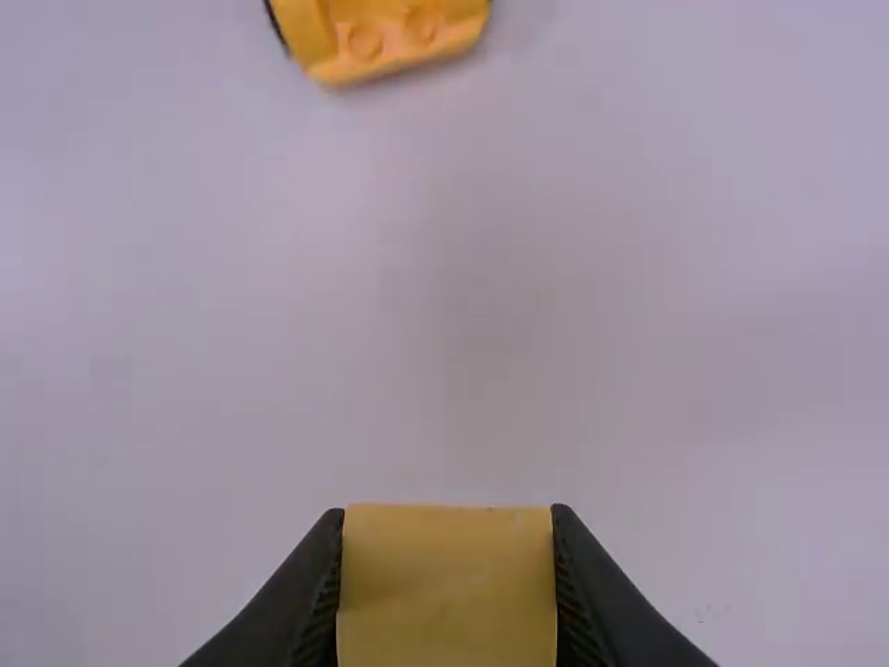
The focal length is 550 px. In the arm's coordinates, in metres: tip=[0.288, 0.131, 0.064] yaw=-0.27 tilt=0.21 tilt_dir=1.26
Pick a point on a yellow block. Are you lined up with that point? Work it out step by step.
Yellow block: at (447, 589)
Where the gripper would land: (450, 539)
Offset right in the picture ≈ 0.000 m
Offset up in the picture ≈ 0.003 m
Picture right, in the arm's axes = (cos(yaw), sin(yaw)) = (cos(-0.27), sin(-0.27)) = (0.964, -0.267)
Picture up, in the arm's axes = (-sin(yaw), cos(yaw)) = (0.267, 0.964)
Move = offset right · picture right + offset up · picture up = 0.000 · (0.964, -0.267) + 0.003 · (0.267, 0.964) = (0.001, 0.003) m
Target = tip + move = (0.288, 0.131) + (0.001, 0.003) = (0.289, 0.134) m
Length of the move = √(0.001² + 0.003²) = 0.003 m
Lined up (within 0.02 m)? 0.003 < 0.02, so yes
